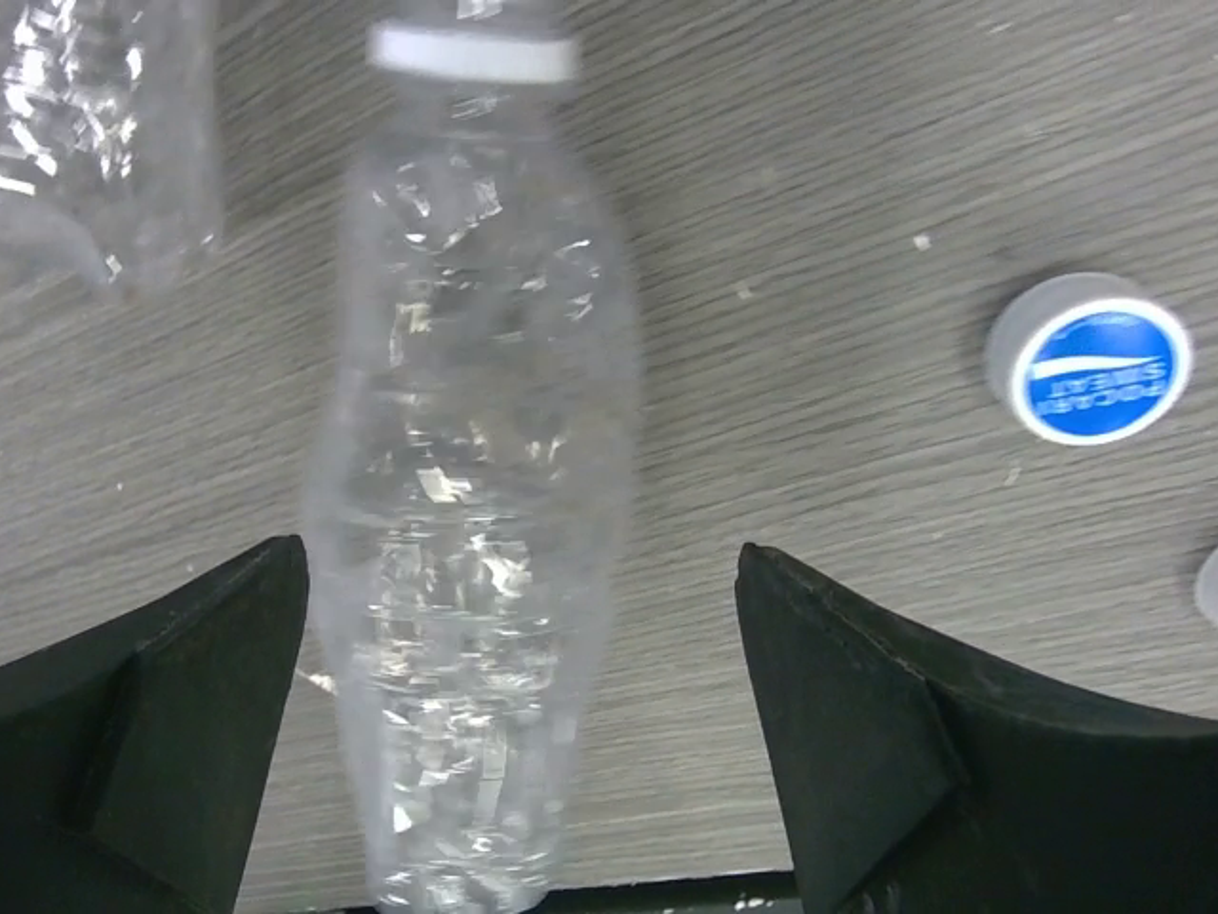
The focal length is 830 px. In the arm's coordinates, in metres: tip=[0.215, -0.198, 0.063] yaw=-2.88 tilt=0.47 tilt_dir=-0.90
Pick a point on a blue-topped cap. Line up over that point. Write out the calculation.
Blue-topped cap: pixel (1089, 351)
Where the gripper would land: (560, 446)
Error right in the image ≈ 0.099 m
Error up in the image ≈ 0.036 m
Image right, in the arm's axes = (cos(yaw), sin(yaw)) = (cos(-2.88), sin(-2.88)) = (-0.966, -0.259)
Image up, in the arm's axes = (-sin(yaw), cos(yaw)) = (0.259, -0.966)
Move = error right × image right + error up × image up = 0.099 × (-0.966, -0.259) + 0.036 × (0.259, -0.966) = (-0.086, -0.060) m
Goal = tip + move = (0.215, -0.198) + (-0.086, -0.060) = (0.129, -0.258) m
Length of the move = √((-0.086)² + (-0.060)²) = 0.105 m
Lined up before the move (within 0.02 m)? 0.105 ≥ 0.02, so no
